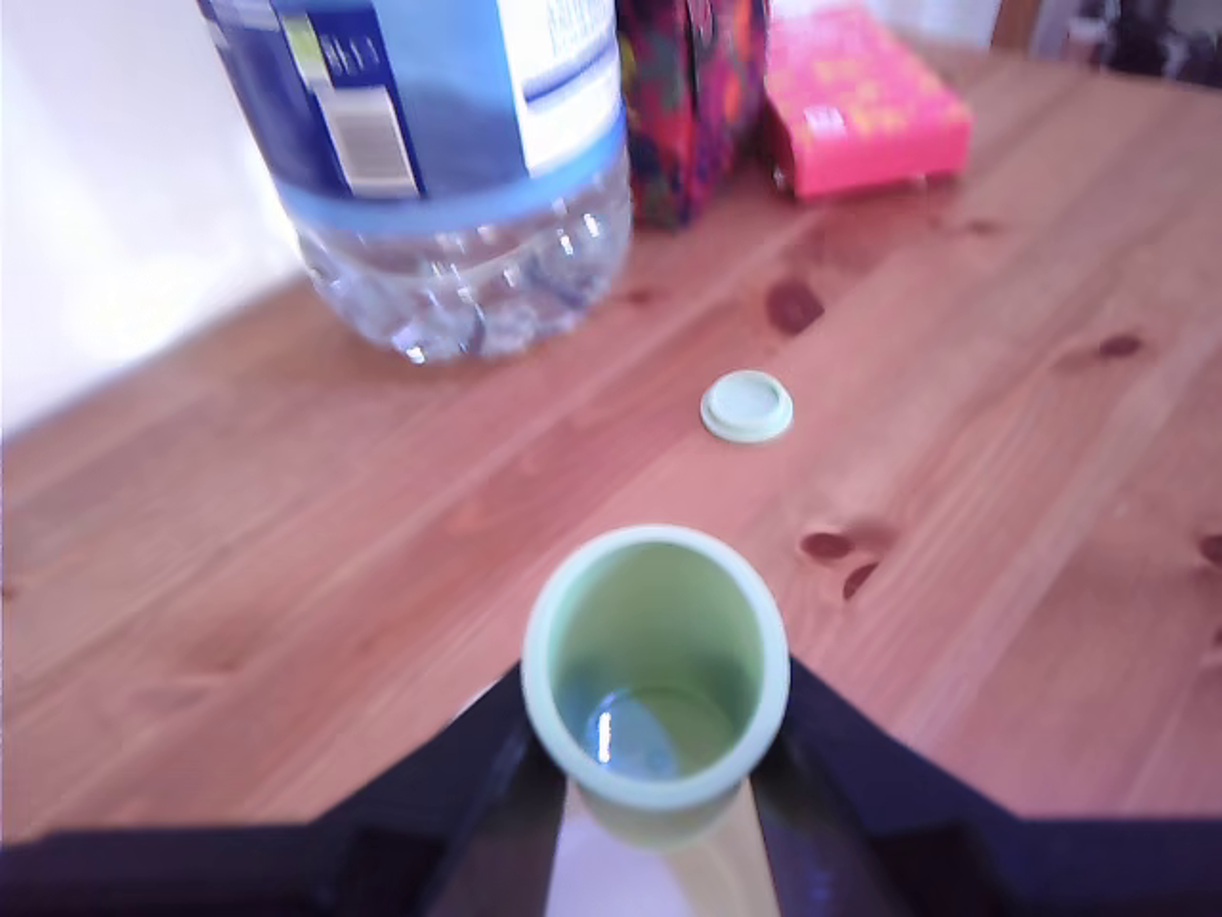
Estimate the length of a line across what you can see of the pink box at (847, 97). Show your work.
True size: about 9.4 cm
Endpoints: (768, 111), (941, 82)
Size in the image = sqrt((941 - 768)^2 + (111 - 82)^2) = 175 px
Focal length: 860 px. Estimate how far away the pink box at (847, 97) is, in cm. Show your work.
Distance = focal length * true size / size in the image = 860 * 9.4 / 175 = 46.2 cm
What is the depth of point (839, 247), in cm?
42.9
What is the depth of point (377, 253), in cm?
34.1
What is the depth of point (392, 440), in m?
0.361
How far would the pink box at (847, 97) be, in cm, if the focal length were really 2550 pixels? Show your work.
Distance = focal length * true size / size in the image = 2550 * 9.4 / 175 = 137.0 cm
